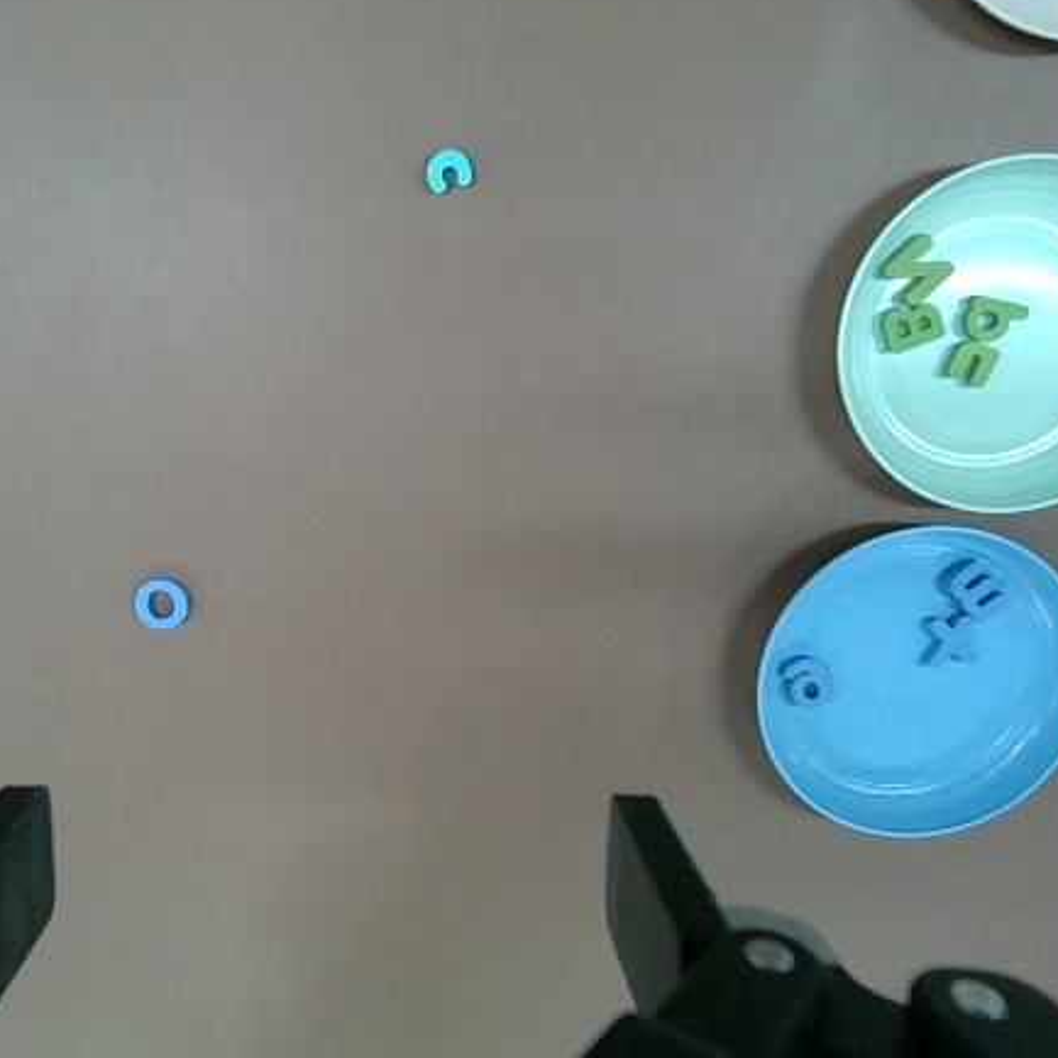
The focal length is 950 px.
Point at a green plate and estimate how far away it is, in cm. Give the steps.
Pixel: (1005, 306)
Edge pixels: (1001, 160), (1001, 511)
Size in pixels = 511 - 160 = 351 px
Real size ≈ 19.5 cm
Distance = focal length · real size / size in pixels = 950 · 19.5 / 351 = 52.8 cm
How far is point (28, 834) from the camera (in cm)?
14.2
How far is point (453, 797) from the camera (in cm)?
60.9
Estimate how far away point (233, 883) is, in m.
0.624
